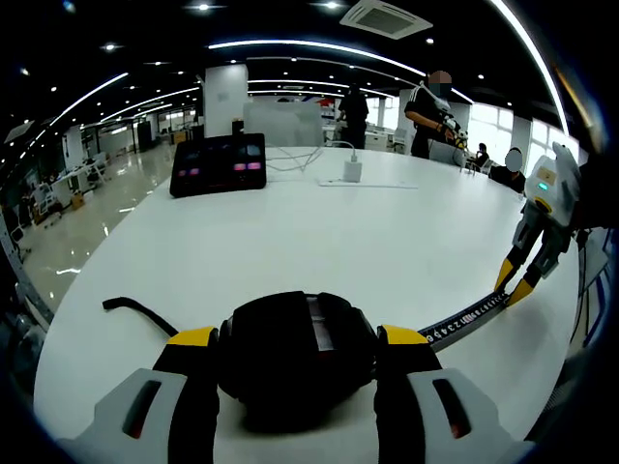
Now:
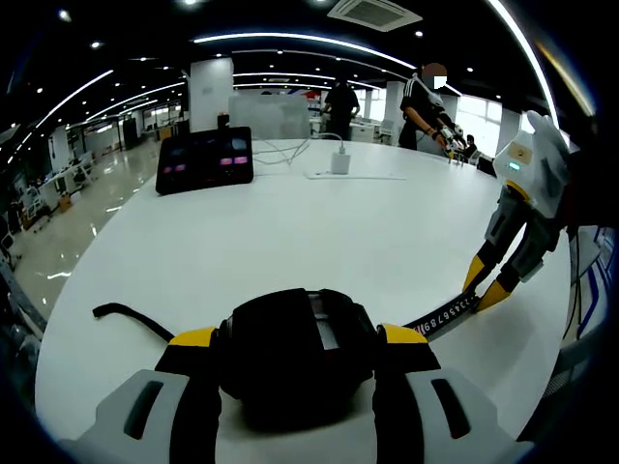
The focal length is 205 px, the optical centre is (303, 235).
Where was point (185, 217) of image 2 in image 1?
[197, 219]
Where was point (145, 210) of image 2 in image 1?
[158, 211]
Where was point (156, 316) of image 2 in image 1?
[162, 312]
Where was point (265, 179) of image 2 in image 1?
[278, 185]
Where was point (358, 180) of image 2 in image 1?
[369, 188]
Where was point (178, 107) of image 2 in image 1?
[193, 112]
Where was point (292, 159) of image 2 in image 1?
[305, 166]
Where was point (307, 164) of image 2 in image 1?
[319, 172]
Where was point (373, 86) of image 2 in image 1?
[386, 94]
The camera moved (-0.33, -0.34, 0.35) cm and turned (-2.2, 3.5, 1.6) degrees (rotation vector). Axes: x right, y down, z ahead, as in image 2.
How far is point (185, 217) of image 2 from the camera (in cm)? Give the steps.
In image 1: (197, 219)
Lens distortion: too large to triangulate
Depth ~ 30.8 cm
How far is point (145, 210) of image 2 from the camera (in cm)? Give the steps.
In image 1: (158, 211)
Lens distortion: too large to triangulate
Depth ~ 32.9 cm
